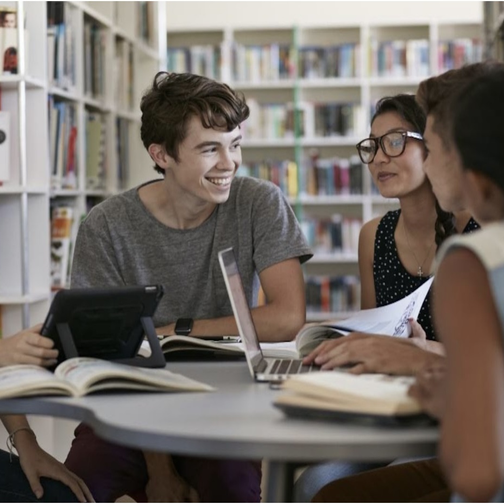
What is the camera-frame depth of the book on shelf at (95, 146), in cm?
410.5
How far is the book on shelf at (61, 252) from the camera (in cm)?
361.5
